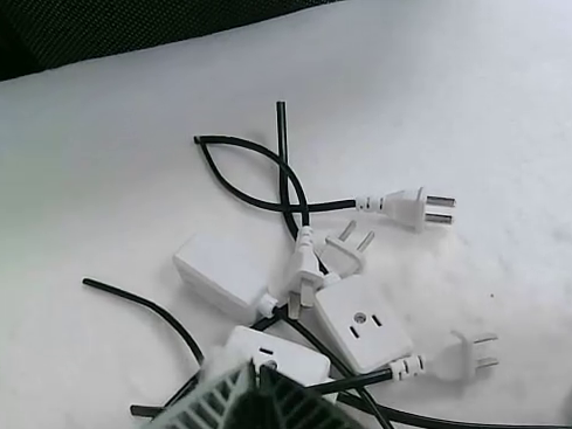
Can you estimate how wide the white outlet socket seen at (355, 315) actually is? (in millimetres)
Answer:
Approximately 29 millimetres.
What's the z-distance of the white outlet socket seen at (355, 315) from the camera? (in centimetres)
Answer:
Looks like 23.2 centimetres.
